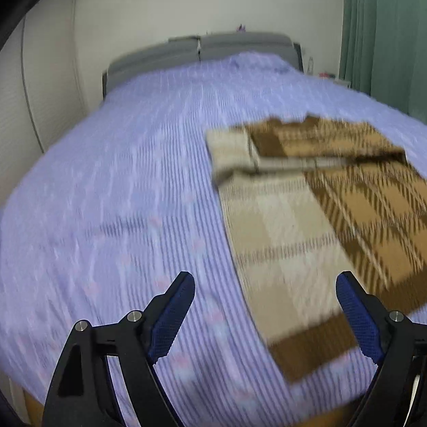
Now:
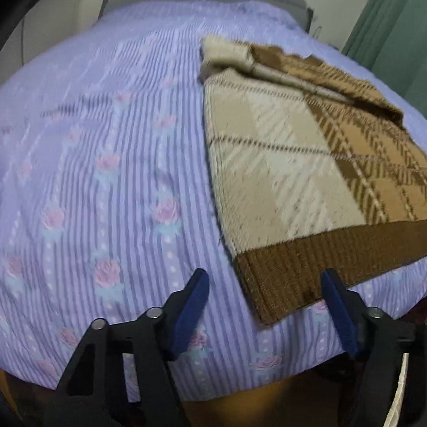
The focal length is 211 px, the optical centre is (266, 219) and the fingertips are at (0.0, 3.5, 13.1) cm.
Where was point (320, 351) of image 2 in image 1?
[345, 393]
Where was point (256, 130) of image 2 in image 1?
[270, 240]
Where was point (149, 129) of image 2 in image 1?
[186, 251]
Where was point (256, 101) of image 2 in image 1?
[266, 207]
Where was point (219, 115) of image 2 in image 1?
[237, 235]
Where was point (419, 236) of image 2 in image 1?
out of view
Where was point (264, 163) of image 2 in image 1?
[279, 271]
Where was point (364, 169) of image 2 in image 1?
[368, 239]
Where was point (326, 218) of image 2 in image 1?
[333, 301]
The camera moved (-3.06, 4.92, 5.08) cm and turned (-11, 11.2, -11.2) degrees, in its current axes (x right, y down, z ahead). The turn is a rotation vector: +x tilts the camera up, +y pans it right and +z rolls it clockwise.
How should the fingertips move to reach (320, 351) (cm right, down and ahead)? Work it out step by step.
Match in image 1: (345, 393)
Lens distortion: too large to triangulate
Estimated depth ≈ 13.8 cm
Right of the camera ≈ 4.3 cm
Down from the camera ≈ 10.3 cm
Offset = (right, down, depth) − fingertips = (4.3, 10.3, 13.8) − (0.0, 3.5, 13.1) = (4.3, 6.8, 0.7) cm
Between the fingers? no
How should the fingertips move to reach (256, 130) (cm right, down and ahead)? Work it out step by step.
Match in image 1: (270, 240)
Lens distortion: too large to triangulate
Estimated depth ≈ 16.6 cm
Right of the camera ≈ -0.8 cm
Down from the camera ≈ -7.5 cm
Offset = (right, down, depth) − fingertips = (-0.8, -7.5, 16.6) − (0.0, 3.5, 13.1) = (-0.8, -11.0, 3.5) cm
Between the fingers? no
